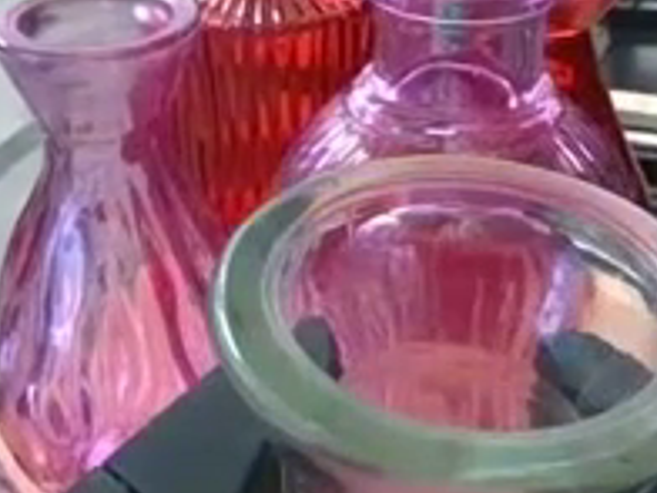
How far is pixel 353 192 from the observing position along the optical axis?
0.10m

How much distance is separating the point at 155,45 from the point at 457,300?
98 millimetres

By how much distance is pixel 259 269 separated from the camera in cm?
8.7

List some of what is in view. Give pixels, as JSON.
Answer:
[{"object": "clear vase", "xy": [440, 474]}]

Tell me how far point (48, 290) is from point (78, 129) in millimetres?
32

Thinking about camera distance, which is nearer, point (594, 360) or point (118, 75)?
point (594, 360)

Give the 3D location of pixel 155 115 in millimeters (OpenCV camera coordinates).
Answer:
(-31, -23, 193)

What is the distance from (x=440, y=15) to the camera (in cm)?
15.9

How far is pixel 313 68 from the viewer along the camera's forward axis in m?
0.26

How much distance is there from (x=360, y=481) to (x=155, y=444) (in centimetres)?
1.6

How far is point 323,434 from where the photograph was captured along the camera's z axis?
2.88 inches

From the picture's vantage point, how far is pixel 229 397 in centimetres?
8.8

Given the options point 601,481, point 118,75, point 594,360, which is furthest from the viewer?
point 118,75

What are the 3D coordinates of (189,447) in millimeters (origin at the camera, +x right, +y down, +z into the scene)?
(-10, 14, 79)

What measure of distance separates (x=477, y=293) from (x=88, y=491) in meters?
0.04

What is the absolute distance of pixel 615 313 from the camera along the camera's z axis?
0.306 ft

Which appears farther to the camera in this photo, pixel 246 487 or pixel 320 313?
pixel 320 313

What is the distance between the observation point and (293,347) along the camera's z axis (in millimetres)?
80
